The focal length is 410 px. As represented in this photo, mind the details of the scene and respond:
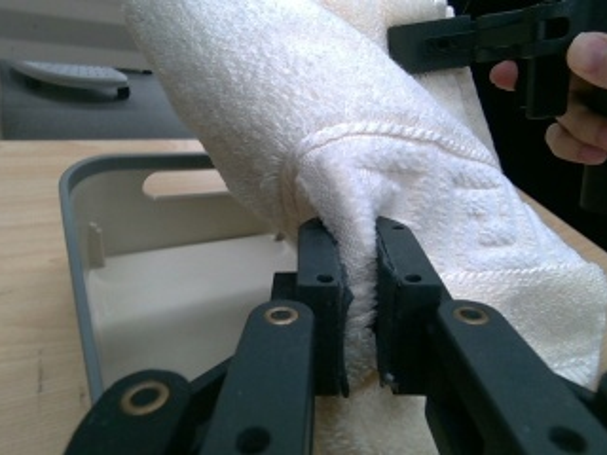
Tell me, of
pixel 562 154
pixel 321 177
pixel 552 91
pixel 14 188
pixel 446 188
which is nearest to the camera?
pixel 321 177

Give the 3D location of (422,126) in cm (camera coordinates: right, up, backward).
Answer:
(3.6, 3.1, -12.4)

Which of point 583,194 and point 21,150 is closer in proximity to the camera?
point 583,194

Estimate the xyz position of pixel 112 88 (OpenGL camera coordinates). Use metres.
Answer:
(-0.817, 0.597, -1.763)

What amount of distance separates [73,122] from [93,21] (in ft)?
1.599

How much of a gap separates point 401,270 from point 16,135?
5.567 feet

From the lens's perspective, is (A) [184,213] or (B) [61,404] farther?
(A) [184,213]

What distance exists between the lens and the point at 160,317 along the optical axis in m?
0.294

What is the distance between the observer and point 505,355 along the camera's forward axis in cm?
6.0

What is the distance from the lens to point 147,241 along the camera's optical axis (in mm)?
334

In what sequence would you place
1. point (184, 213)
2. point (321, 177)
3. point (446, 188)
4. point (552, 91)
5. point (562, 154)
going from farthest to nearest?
point (184, 213) > point (562, 154) > point (552, 91) > point (446, 188) > point (321, 177)

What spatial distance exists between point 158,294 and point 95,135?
4.726ft

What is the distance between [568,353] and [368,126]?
0.095 meters

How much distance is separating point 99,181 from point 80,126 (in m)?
1.491

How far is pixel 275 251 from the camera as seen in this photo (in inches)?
14.93

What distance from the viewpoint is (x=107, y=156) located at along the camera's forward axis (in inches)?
11.16

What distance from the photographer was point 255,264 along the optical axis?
1.179ft

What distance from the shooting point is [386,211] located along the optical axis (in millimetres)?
114

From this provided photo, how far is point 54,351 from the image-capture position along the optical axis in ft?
0.849

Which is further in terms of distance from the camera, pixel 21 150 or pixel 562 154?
pixel 21 150

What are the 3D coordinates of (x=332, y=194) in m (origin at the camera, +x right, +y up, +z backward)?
(0.007, 0.008, -0.100)

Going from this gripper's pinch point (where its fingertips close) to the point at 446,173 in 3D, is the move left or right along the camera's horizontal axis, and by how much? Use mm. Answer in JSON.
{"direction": "right", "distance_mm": 34}

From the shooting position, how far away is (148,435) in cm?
5.0

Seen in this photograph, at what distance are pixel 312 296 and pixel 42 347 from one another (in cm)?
25.3

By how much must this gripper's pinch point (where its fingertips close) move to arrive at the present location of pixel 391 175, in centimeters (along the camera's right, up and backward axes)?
(1.4, 2.2, -0.2)

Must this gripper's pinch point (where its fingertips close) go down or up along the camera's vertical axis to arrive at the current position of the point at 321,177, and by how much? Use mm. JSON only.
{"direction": "up", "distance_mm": 20}

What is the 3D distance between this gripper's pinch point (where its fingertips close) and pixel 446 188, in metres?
0.041
